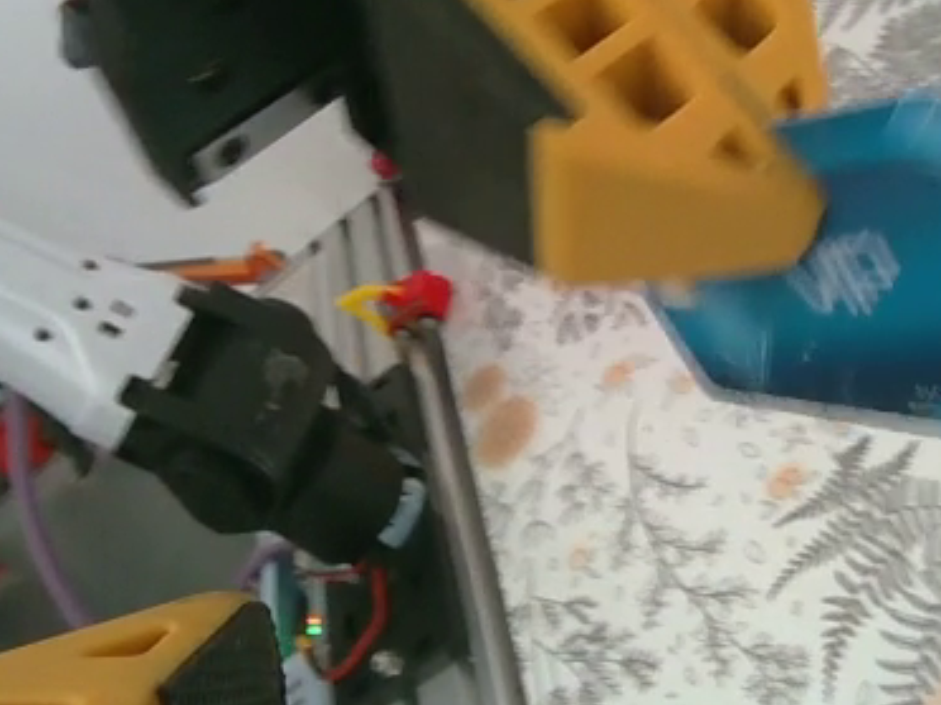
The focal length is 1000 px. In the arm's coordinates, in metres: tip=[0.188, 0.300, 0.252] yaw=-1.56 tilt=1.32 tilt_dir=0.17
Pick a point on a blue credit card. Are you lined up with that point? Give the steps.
Blue credit card: pixel (894, 309)
Where the gripper would land if lowered straight down: below the image
Gap right in the image ≈ 0.028 m
Gap up in the image ≈ 0.053 m
Image right, in the arm's axes = (cos(yaw), sin(yaw)) = (cos(-1.56), sin(-1.56)) = (0.011, -1.000)
Image up, in the arm's axes = (-sin(yaw), cos(yaw)) = (1.000, 0.011)
Move = gap right × image right + gap up × image up = 0.028 × (0.011, -1.000) + 0.053 × (1.000, 0.011) = (0.053, -0.027) m
New position = tip + move = (0.188, 0.300) + (0.053, -0.027) = (0.241, 0.273) m
Distance to move = √(0.053² + (-0.027)²) = 0.059 m
Lined up (within 0.02 m)? 0.059 ≥ 0.02, so no
